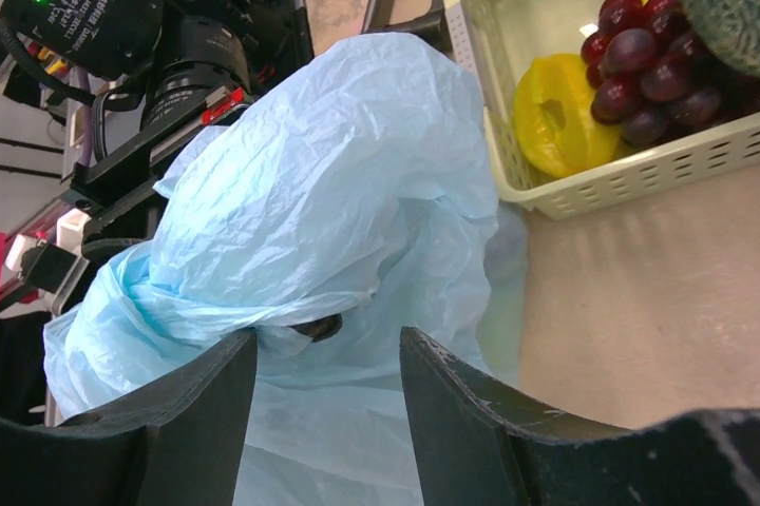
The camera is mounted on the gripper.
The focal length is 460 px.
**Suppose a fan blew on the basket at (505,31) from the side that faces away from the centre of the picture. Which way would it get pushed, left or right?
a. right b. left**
b

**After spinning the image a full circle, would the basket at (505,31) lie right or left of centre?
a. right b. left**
a

